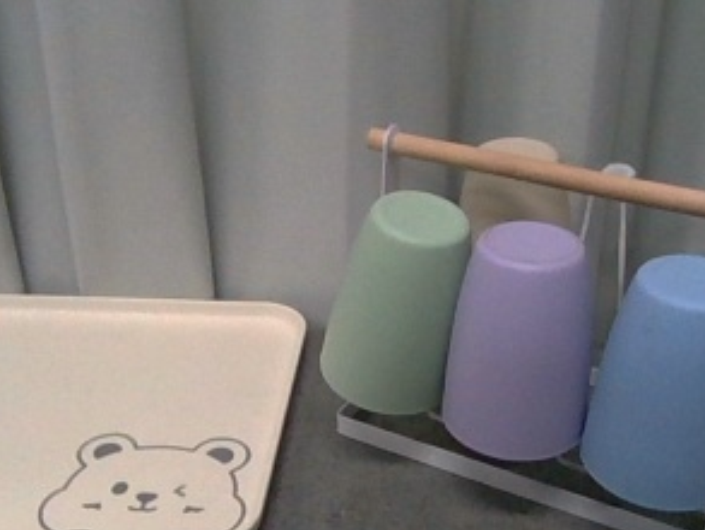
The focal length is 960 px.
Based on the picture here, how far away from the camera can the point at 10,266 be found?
2.397ft

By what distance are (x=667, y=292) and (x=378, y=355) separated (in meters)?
0.156

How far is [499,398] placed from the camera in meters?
0.482

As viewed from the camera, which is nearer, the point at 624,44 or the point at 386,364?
the point at 386,364

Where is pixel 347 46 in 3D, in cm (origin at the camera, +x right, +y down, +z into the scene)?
(-0.3, -13.6, 61.8)

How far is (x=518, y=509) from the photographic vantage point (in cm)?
53.6

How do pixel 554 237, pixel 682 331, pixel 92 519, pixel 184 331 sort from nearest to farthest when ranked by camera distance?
pixel 682 331 < pixel 554 237 < pixel 92 519 < pixel 184 331

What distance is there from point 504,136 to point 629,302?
0.232 metres

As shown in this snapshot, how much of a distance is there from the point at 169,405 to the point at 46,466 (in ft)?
0.293

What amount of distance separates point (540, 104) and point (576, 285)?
216 millimetres

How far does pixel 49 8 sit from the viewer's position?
2.008 ft

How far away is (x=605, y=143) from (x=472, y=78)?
99 mm

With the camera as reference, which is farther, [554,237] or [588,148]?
[588,148]

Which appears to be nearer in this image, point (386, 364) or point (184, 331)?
point (386, 364)

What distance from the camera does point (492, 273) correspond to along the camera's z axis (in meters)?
0.468

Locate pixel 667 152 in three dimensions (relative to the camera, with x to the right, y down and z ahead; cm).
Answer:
(22.2, -7.8, 68.2)

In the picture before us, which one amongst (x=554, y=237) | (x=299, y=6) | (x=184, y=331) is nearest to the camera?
(x=554, y=237)

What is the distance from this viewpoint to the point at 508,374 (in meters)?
0.475

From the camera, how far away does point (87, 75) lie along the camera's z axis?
24.89 inches

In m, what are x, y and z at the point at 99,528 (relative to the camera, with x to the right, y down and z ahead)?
(-0.140, 0.146, 0.520)

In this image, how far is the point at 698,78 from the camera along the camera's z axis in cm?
66.0

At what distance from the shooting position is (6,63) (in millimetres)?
666

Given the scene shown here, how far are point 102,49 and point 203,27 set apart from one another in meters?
0.067
